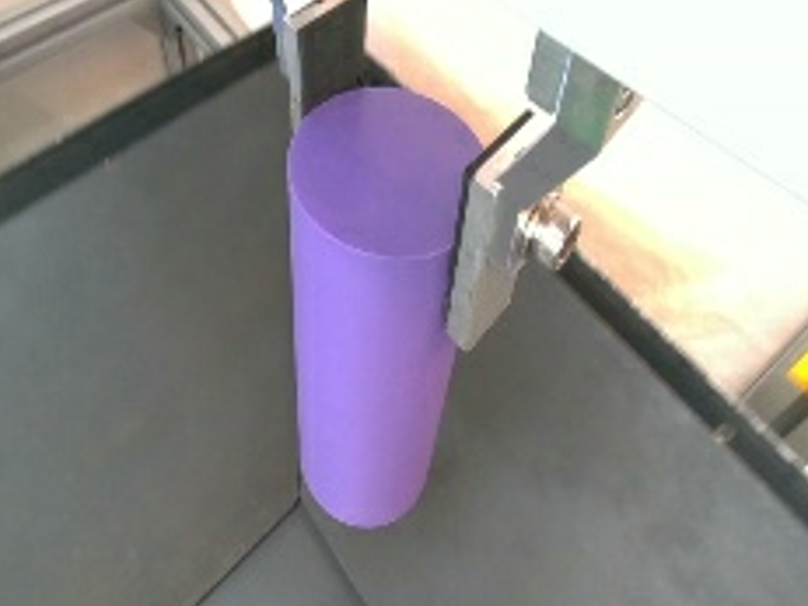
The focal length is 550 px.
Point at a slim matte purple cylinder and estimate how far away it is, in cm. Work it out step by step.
Pixel: (376, 173)
Edges: (297, 298), (442, 315)
Size in pixels = √((442 − 297)² + (315 − 298)²) = 146 px
True size ≈ 4.0 cm
Depth = focal length × true size ÷ size in pixels = 550 × 4.0 ÷ 146 = 15.1 cm
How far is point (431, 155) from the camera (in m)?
0.144
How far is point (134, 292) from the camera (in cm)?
32.1
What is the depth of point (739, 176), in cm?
31.2
